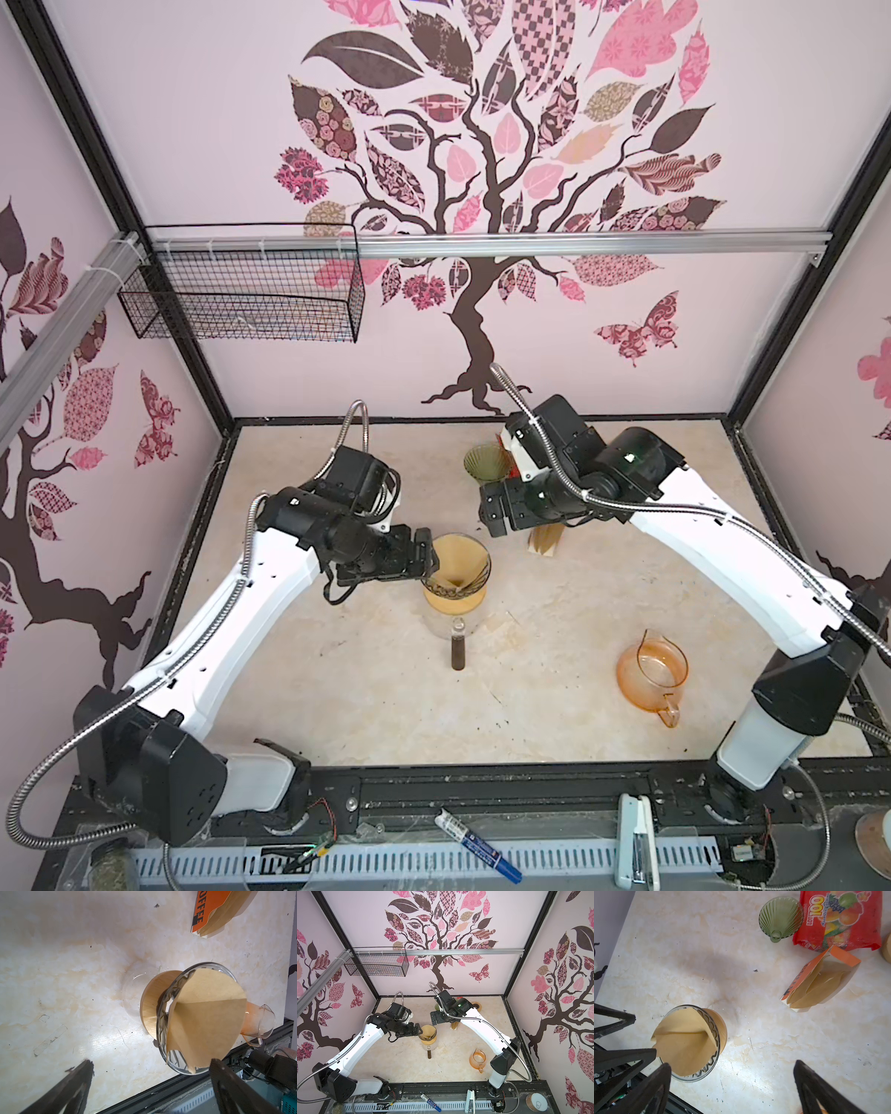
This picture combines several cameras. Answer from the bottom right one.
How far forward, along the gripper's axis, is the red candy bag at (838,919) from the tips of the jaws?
Something like 26.0 cm.
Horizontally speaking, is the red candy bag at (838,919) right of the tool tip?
yes
